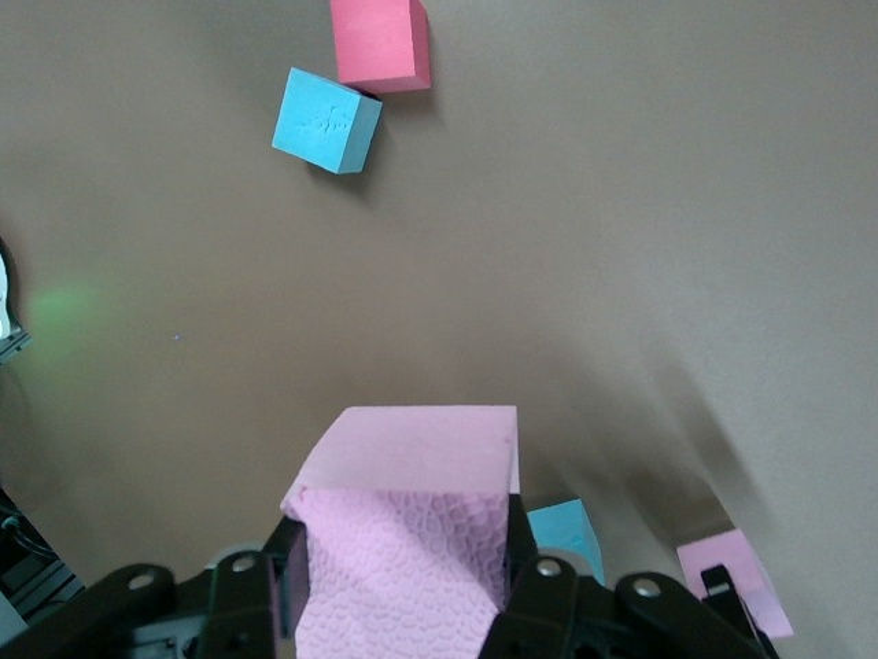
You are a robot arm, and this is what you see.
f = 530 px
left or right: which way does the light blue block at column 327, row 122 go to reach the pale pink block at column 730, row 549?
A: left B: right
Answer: B
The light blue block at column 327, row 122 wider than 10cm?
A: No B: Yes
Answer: A
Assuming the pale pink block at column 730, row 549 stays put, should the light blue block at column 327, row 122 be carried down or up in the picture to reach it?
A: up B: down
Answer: B
